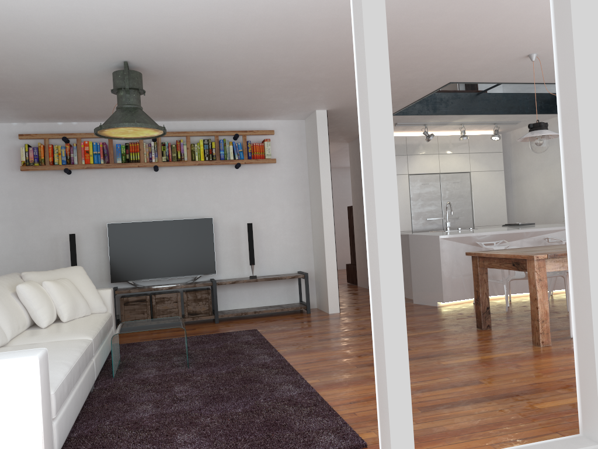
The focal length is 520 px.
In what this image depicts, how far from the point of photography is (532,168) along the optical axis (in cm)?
843

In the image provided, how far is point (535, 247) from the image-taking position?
5041 mm

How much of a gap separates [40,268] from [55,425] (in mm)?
4139

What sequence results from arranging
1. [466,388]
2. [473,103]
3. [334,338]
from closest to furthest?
[466,388]
[334,338]
[473,103]

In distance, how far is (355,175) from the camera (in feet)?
29.0

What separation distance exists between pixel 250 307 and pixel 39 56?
383 cm

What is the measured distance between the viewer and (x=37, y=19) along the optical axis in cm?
331

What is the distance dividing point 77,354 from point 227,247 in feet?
11.5

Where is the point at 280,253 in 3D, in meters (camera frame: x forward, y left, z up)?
(6.78, 0.24, -0.38)

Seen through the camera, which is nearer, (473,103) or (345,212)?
(473,103)

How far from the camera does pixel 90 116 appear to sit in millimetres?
5962

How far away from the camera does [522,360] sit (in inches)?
149

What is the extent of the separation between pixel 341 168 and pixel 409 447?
11336 millimetres

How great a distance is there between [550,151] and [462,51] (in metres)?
4.33

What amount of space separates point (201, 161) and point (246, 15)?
3126mm

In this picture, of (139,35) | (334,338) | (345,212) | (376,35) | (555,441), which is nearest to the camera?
(376,35)

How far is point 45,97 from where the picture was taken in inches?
200

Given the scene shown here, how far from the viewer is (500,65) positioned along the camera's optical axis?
196 inches

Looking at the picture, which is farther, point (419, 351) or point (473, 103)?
point (473, 103)

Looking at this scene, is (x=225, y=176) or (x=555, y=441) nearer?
(x=555, y=441)

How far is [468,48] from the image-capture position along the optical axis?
4432mm

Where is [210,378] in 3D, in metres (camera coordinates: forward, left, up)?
(3.76, 0.64, -1.12)

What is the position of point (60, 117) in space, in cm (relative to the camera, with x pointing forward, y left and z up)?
(593, 273, 122)
